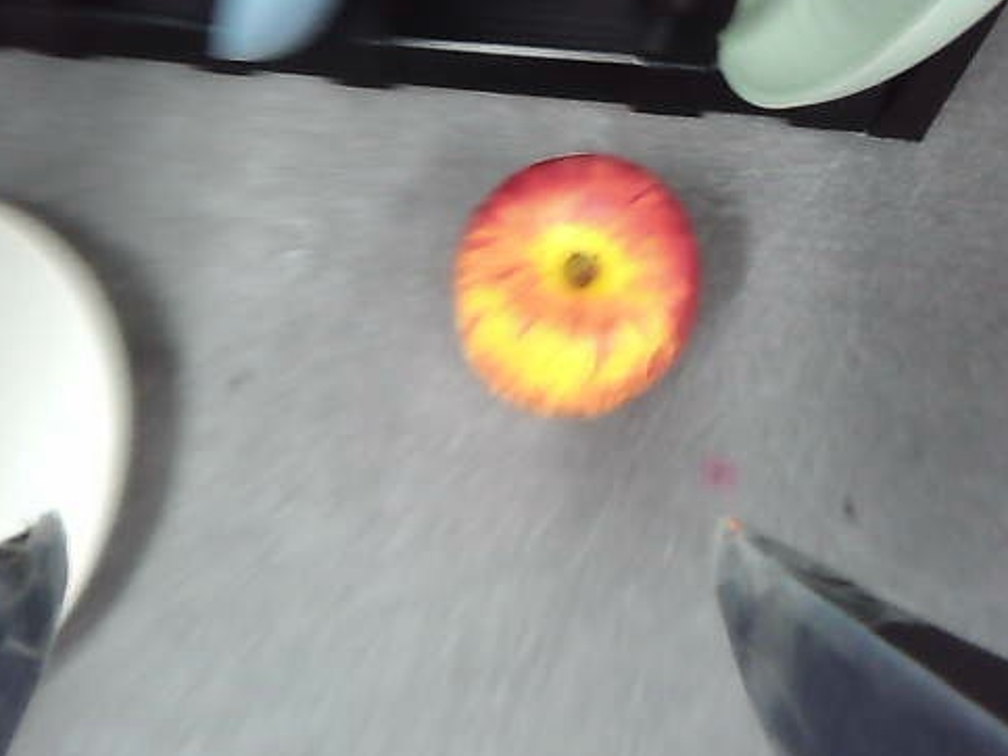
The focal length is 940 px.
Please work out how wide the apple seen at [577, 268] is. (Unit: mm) 63 millimeters
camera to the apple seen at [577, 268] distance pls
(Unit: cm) 25 centimeters
